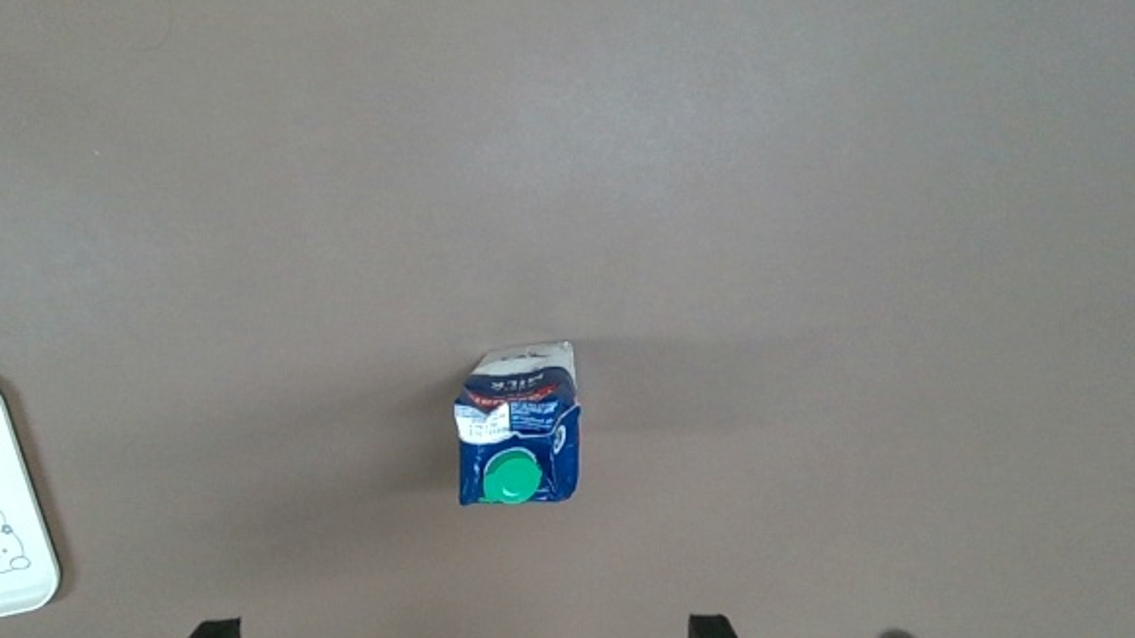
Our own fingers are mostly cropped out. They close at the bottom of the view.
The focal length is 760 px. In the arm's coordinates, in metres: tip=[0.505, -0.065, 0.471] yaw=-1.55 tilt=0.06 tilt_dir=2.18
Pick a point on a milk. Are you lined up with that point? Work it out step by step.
Milk: at (517, 432)
Spot straight below the gripper: (526, 340)
Error right in the image ≈ 0.000 m
Error up in the image ≈ -0.027 m
Image right, in the arm's axes = (cos(yaw), sin(yaw)) = (cos(-1.55), sin(-1.55)) = (0.021, -1.000)
Image up, in the arm's axes = (-sin(yaw), cos(yaw)) = (1.000, 0.021)
Move = error right × image right + error up × image up = 0.000 × (0.021, -1.000) + (-0.027) × (1.000, 0.021) = (-0.027, -0.001) m
New position = tip + move = (0.505, -0.065) + (-0.027, -0.001) = (0.478, -0.066) m
Length of the move = √((-0.027)² + (-0.001)²) = 0.027 m
Lined up (within 0.02 m)? 0.027 ≥ 0.02, so no
